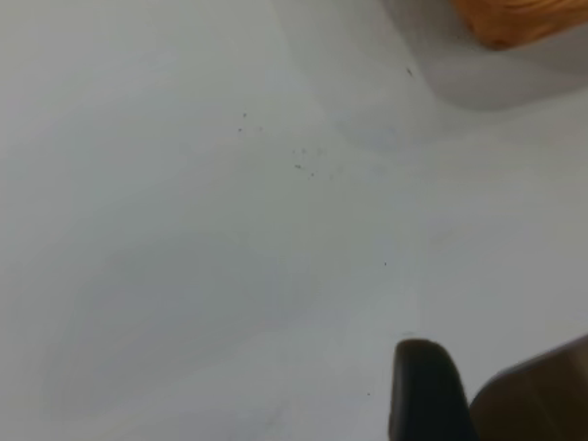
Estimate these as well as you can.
For this image, determine the depth of the spot at pixel 119,276. -> 44.7cm
Estimate the camera's range to the spot at pixel 202,71. -> 49.9cm
Distance of the spot at pixel 294,284 from the lens? -> 44.4cm
